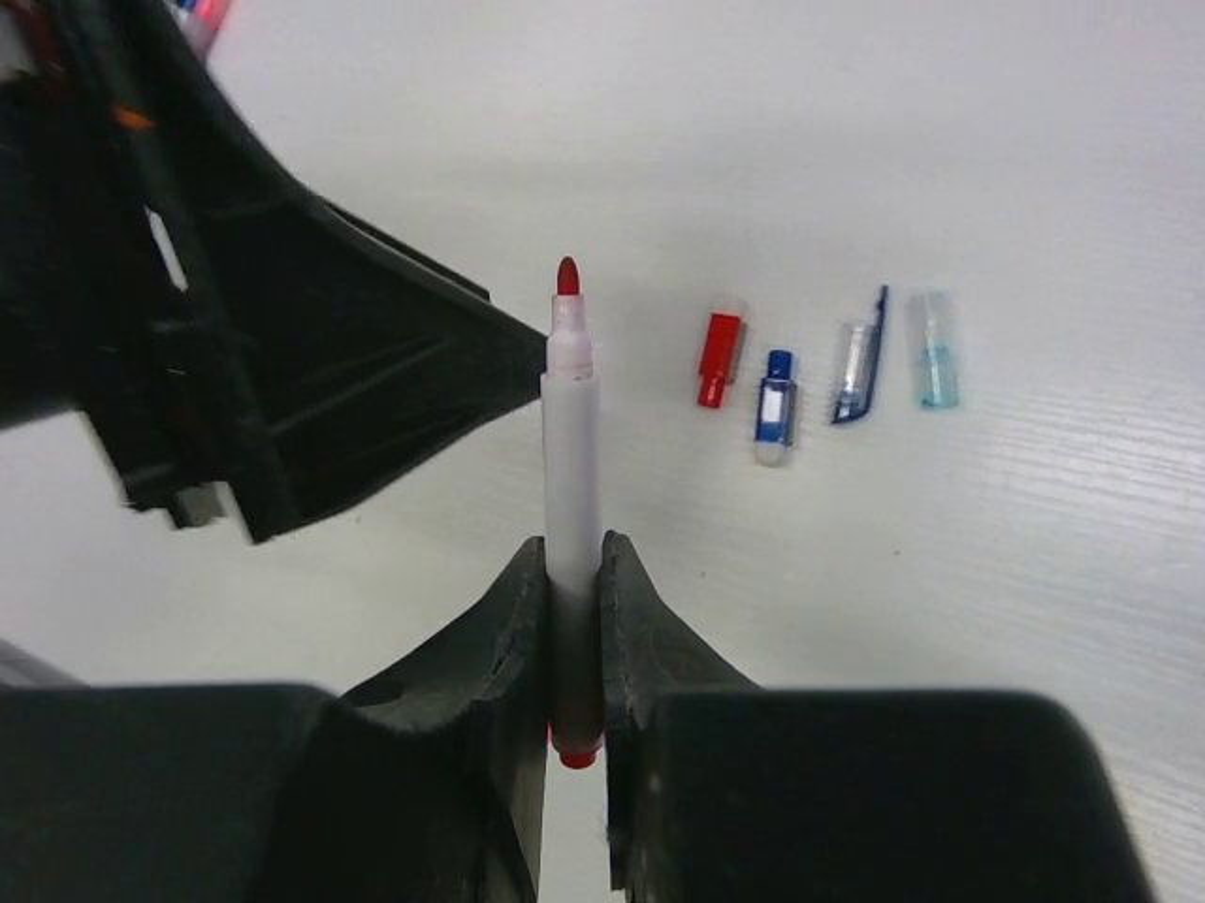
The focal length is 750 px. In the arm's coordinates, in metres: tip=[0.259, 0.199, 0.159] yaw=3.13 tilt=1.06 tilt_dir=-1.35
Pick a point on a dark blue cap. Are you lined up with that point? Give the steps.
Dark blue cap: pixel (780, 362)
Where the gripper would land, going straight down: (733, 557)
Error right in the image ≈ 0.021 m
Error up in the image ≈ 0.067 m
Image right, in the arm's axes = (cos(yaw), sin(yaw)) = (cos(3.13), sin(3.13)) = (-1.000, 0.012)
Image up, in the arm's axes = (-sin(yaw), cos(yaw)) = (-0.012, -1.000)
Move = error right × image right + error up × image up = 0.021 × (-1.000, 0.012) + 0.067 × (-0.012, -1.000) = (-0.022, -0.067) m
Goal = tip + move = (0.259, 0.199) + (-0.022, -0.067) = (0.237, 0.132) m
Length of the move = √((-0.022)² + (-0.067)²) = 0.071 m
Lined up (within 0.02 m)? 0.071 ≥ 0.02, so no
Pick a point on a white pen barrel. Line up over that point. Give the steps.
White pen barrel: pixel (571, 399)
Where the gripper would land, going straight down: (733, 557)
Error right in the image ≈ 0.013 m, ignoring height (the point only appears left of the landing spot because of the viewpoint)
Error up in the image ≈ 0.023 m
Image right, in the arm's axes = (cos(yaw), sin(yaw)) = (cos(3.13), sin(3.13)) = (-1.000, 0.012)
Image up, in the arm's axes = (-sin(yaw), cos(yaw)) = (-0.012, -1.000)
Move = error right × image right + error up × image up = 0.013 × (-1.000, 0.012) + 0.023 × (-0.012, -1.000) = (-0.013, -0.023) m
Goal = tip + move = (0.259, 0.199) + (-0.013, -0.023) = (0.246, 0.176) m
Length of the move = √((-0.013)² + (-0.023)²) = 0.026 m
Lined up to begin with (within 0.02 m)? 0.026 ≥ 0.02, so no
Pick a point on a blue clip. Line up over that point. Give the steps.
Blue clip: pixel (776, 399)
Where the gripper would land, going straight down: (733, 557)
Error right in the image ≈ 0.020 m
Error up in the image ≈ 0.054 m
Image right, in the arm's axes = (cos(yaw), sin(yaw)) = (cos(3.13), sin(3.13)) = (-1.000, 0.012)
Image up, in the arm's axes = (-sin(yaw), cos(yaw)) = (-0.012, -1.000)
Move = error right × image right + error up × image up = 0.020 × (-1.000, 0.012) + 0.054 × (-0.012, -1.000) = (-0.021, -0.054) m
Goal = tip + move = (0.259, 0.199) + (-0.021, -0.054) = (0.238, 0.145) m
Length of the move = √((-0.021)² + (-0.054)²) = 0.058 m
Lined up to begin with (within 0.02 m)? 0.058 ≥ 0.02, so no
